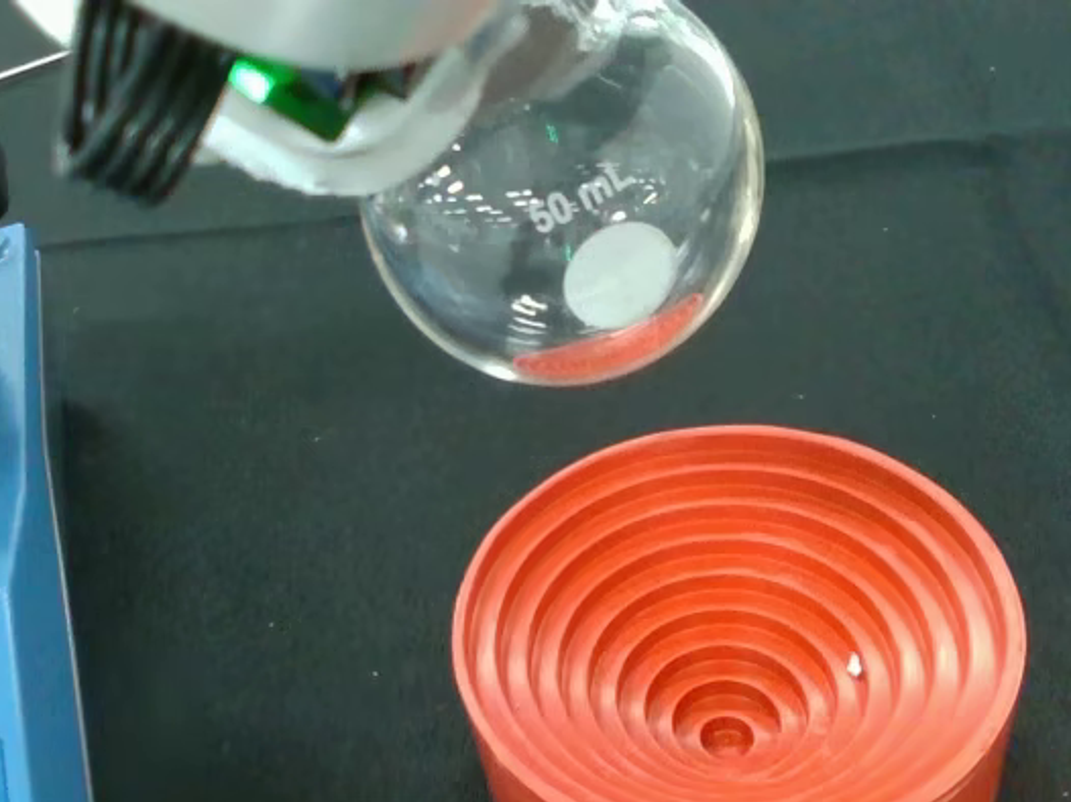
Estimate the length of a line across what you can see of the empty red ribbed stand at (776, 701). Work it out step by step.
True span: about 8.8 cm
Edges: (463, 701), (1017, 701)
Apparent span = 1017 - 463 = 554 px
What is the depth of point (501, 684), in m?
0.221
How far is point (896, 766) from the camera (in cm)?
19.8
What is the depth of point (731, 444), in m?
0.246
